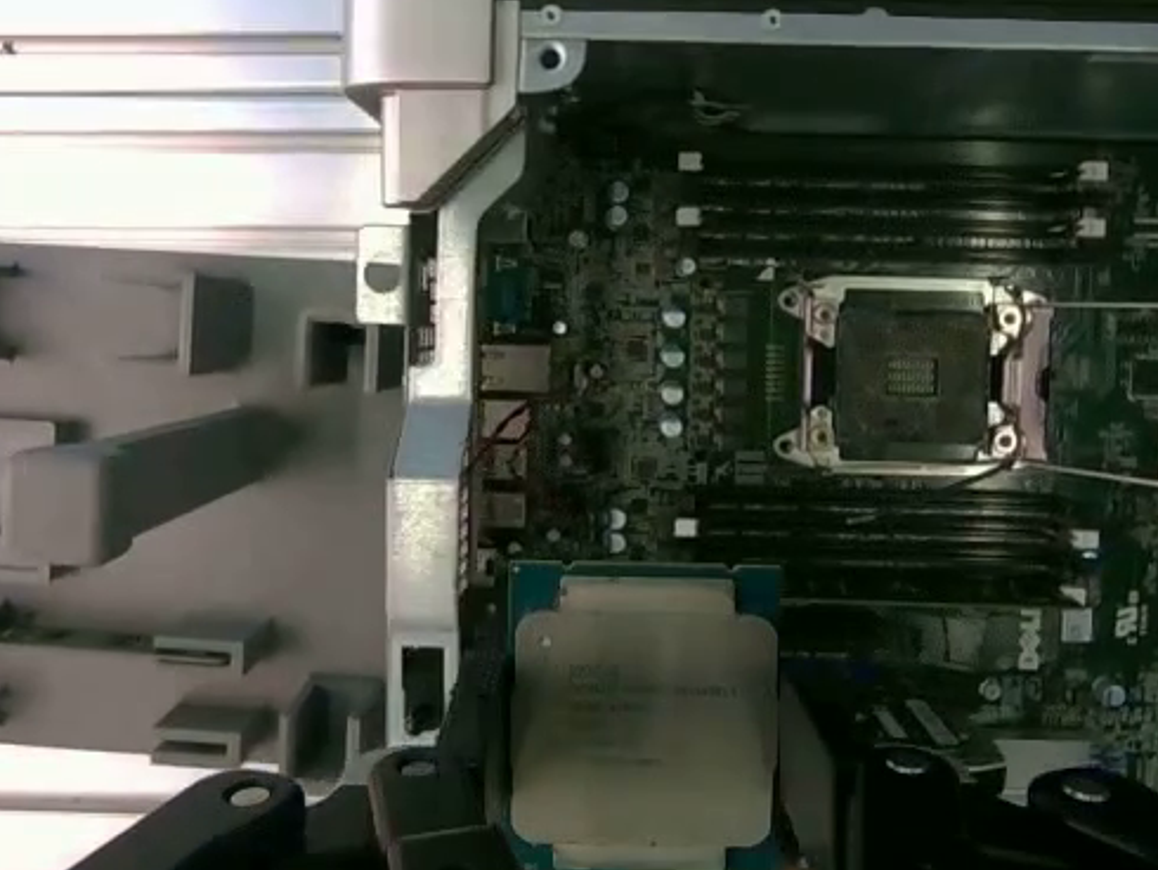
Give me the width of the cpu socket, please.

approx. 88 millimetres

